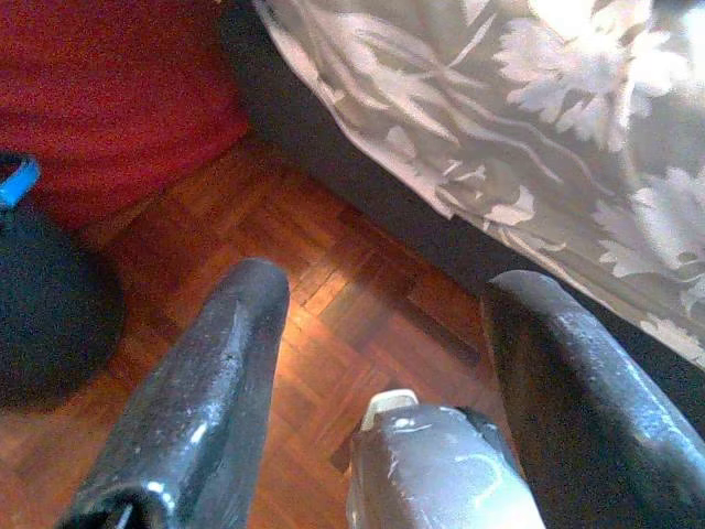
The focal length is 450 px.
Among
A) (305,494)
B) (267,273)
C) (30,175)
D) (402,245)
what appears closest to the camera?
(267,273)

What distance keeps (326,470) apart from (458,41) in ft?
1.584

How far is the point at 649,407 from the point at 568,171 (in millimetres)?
281

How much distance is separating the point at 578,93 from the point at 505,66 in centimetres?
4.7

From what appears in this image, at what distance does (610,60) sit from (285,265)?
1.544 ft

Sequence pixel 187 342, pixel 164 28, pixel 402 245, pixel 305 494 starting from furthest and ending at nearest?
pixel 402 245
pixel 305 494
pixel 164 28
pixel 187 342

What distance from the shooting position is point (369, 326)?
23.63 inches

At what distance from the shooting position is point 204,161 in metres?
0.659

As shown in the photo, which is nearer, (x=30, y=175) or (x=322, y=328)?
(x=30, y=175)

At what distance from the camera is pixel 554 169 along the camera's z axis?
31.0cm

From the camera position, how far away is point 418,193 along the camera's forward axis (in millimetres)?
439

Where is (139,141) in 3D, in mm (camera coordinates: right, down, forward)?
(-265, -153, 550)

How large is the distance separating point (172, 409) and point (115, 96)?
0.536m

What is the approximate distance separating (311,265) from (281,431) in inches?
8.74

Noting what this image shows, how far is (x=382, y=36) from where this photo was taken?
316 mm

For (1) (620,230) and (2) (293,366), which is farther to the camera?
(2) (293,366)

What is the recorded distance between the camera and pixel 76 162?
0.512m

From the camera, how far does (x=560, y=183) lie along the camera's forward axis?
319mm

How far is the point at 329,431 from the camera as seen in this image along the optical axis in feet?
1.836

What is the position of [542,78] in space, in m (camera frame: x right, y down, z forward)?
(0.112, -0.111, 0.262)

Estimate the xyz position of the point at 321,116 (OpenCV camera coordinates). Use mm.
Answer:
(-33, -152, 454)

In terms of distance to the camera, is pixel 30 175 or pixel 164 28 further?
pixel 164 28

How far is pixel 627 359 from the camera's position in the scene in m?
0.065
